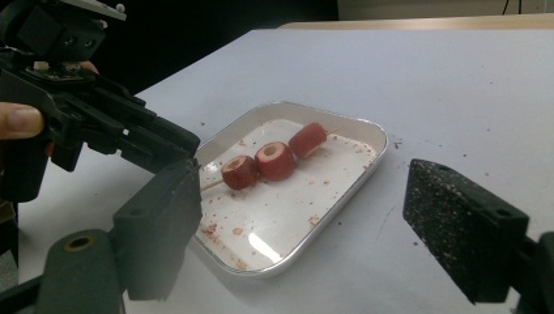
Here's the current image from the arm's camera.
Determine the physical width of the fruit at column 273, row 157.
0.029 metres.
